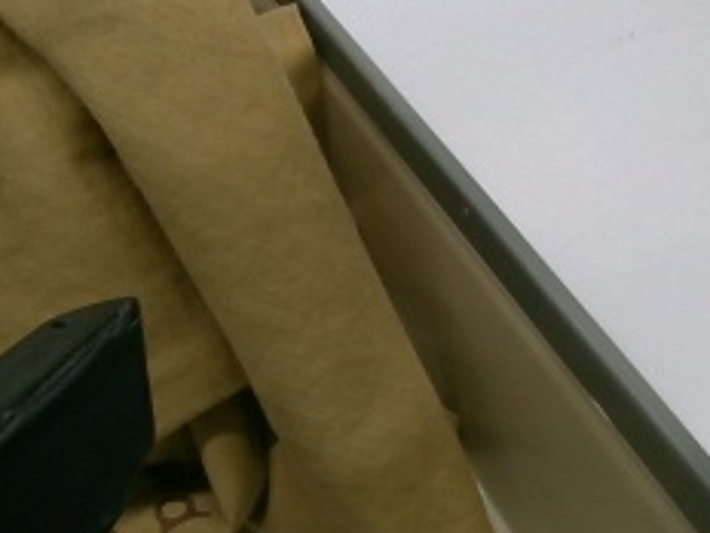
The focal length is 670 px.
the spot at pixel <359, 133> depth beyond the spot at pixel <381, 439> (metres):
0.052
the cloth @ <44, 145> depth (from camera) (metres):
0.123
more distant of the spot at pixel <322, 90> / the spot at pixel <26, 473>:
spot at pixel <322, 90>
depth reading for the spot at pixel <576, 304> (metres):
0.123
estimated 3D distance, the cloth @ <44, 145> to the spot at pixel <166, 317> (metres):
0.038
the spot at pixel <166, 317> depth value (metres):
0.132
